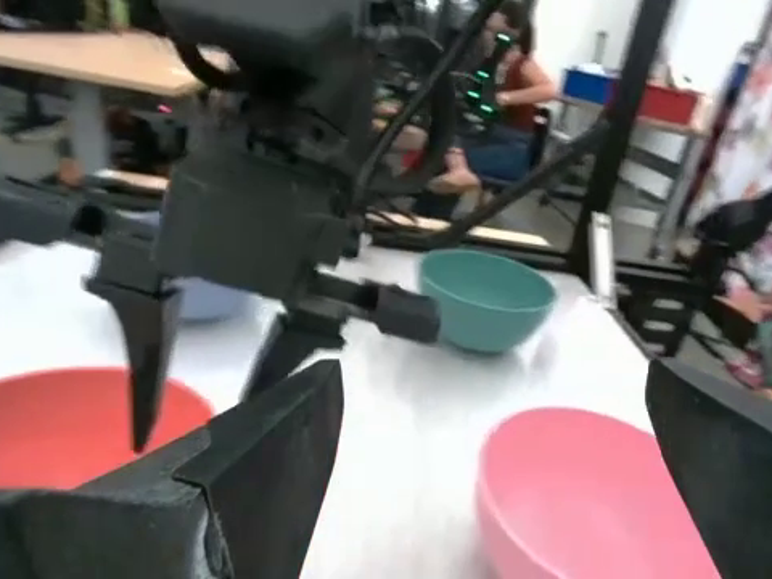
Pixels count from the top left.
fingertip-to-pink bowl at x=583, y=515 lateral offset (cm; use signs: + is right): 7.9
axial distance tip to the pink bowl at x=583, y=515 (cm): 17.5
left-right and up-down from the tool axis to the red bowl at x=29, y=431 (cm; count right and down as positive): [-23.3, 10.8]
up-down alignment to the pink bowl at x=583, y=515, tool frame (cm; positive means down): 19.8
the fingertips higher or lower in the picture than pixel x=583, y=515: higher
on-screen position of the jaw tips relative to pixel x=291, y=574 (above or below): above
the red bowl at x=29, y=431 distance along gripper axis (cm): 13.7
